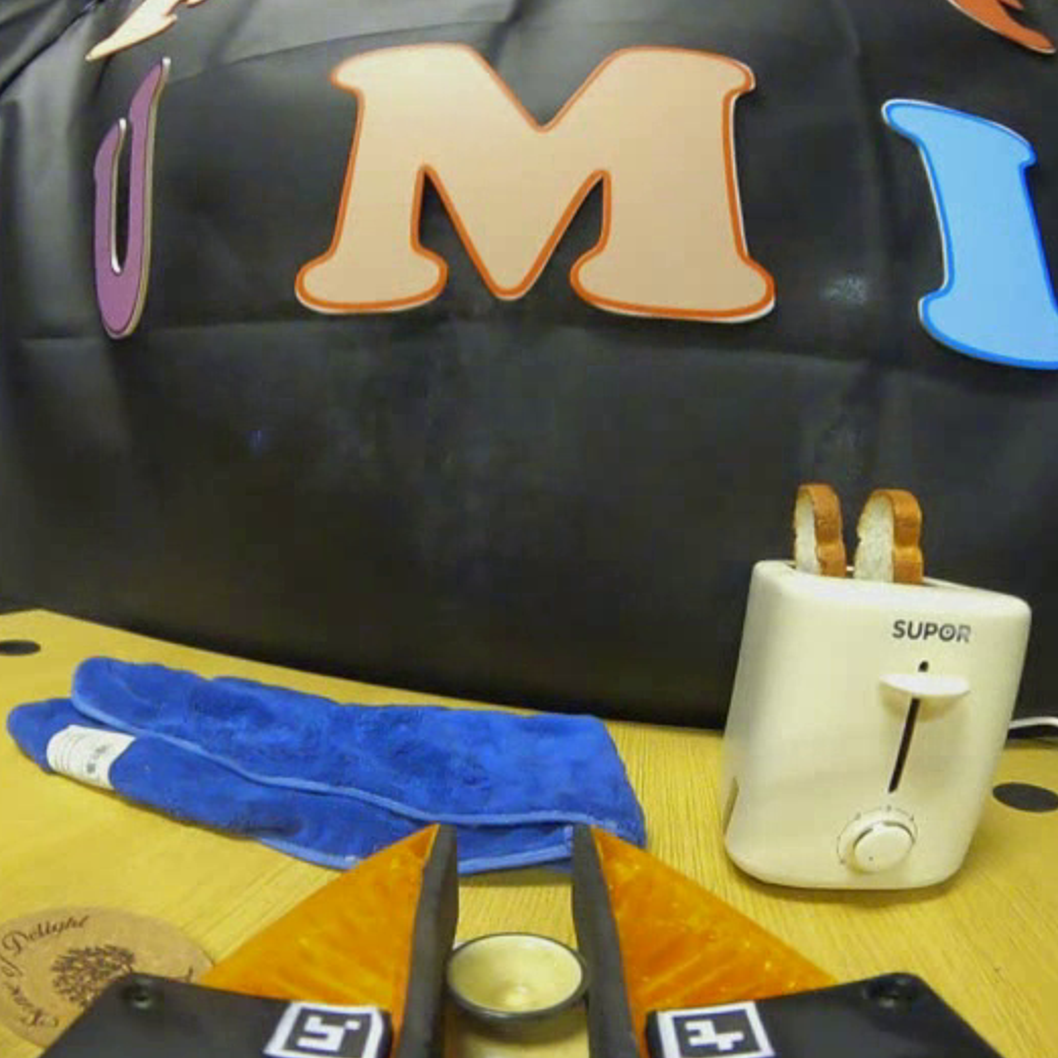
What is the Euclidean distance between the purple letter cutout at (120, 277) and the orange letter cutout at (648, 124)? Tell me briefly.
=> Best guess: 52.7 centimetres.
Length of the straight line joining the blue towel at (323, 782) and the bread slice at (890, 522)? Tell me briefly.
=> Somewhere around 35.1 centimetres.
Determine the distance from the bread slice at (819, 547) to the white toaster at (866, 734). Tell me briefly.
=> Roughly 12.5 centimetres in a straight line.
